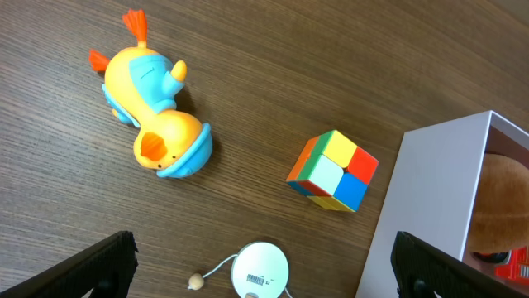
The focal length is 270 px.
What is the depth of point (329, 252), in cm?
25.7
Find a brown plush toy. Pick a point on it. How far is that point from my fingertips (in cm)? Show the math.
Where the fingertips would meet: at (262, 244), depth ≈ 9.5 cm
Brown plush toy: at (498, 234), depth ≈ 22.4 cm
Ahead = object depth - fingertip depth = 22.4 - 9.5 = 12.9 cm
Right of the fingertips ≈ 19.8 cm
Down from the fingertips ≈ 3.8 cm
Distance = √(ahead² + right² + down²) = √(12.9² + 19.8² + 3.8²) = 23.9 cm
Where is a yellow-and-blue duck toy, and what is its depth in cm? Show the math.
Pixel: (144, 79)
Edges: (130, 47), (188, 174)
Size in the image = √((188 - 130)² + (174 - 47)²) = 140 px
Real size ≈ 10.0 cm
Distance from the camera = focal length · real size / size in the image = 270 · 10.0 / 140 = 19.3 cm
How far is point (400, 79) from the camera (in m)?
0.316
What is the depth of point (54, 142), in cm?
20.7
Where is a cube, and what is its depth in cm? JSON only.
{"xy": [331, 174], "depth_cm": 21.5}
